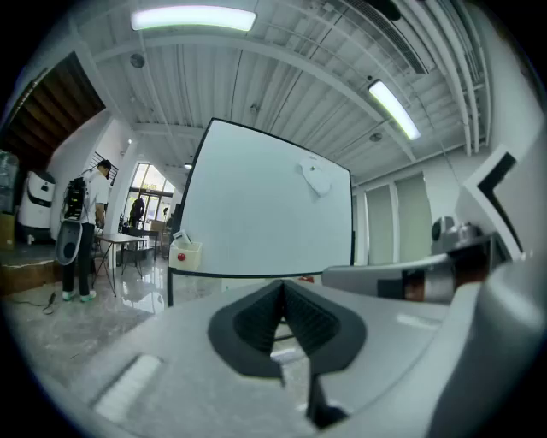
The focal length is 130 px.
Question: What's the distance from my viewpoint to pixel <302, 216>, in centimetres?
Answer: 71 cm

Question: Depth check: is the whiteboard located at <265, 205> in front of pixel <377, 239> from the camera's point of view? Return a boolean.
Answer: True

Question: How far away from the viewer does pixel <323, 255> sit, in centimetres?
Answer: 74 cm

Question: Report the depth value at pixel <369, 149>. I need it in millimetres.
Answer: 1886 mm

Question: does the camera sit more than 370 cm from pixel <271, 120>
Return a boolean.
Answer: False

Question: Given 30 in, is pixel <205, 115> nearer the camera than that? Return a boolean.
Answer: False

